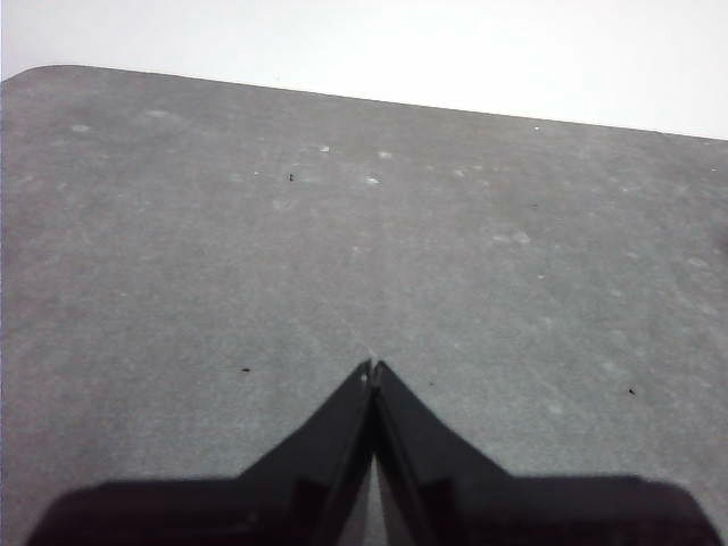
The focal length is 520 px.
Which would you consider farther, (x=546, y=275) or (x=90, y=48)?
(x=90, y=48)

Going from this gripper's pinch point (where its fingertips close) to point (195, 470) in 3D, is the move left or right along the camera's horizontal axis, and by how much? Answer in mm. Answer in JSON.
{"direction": "left", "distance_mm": 77}

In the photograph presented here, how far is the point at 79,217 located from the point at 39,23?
1.430 feet

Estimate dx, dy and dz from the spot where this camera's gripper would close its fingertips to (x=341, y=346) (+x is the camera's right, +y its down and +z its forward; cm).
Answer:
(-1.8, 1.5, 16.9)

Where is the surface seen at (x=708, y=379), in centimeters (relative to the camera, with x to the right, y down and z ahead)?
(20.6, 6.5, 31.9)

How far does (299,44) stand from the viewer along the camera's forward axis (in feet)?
2.212

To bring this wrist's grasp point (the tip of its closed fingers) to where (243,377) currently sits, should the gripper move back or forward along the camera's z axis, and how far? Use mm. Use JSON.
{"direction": "forward", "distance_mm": 141}

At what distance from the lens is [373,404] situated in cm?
11.1

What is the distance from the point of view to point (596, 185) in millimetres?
561

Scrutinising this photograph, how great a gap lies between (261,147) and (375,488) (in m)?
0.393

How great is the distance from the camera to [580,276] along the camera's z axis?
0.400m

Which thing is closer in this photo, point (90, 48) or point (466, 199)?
point (466, 199)

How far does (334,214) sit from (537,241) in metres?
0.173

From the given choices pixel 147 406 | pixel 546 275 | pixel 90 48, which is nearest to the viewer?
pixel 147 406

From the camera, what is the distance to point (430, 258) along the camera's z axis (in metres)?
0.394

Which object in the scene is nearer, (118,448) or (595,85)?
(118,448)

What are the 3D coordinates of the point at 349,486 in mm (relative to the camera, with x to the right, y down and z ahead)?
(-4, 39, 94)

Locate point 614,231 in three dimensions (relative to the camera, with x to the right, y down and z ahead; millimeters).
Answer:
(221, -39, 475)

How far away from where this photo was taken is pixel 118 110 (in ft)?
1.849

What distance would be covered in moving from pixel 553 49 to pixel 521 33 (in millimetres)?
50

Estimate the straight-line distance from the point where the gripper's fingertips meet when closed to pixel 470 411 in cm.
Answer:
15.7

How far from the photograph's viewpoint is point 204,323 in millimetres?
303

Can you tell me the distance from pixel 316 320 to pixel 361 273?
62 mm

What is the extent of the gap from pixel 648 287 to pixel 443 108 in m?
0.421

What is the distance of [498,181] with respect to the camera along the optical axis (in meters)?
0.539

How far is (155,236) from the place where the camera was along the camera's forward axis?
372 mm

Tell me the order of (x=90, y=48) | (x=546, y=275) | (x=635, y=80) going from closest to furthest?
1. (x=546, y=275)
2. (x=90, y=48)
3. (x=635, y=80)
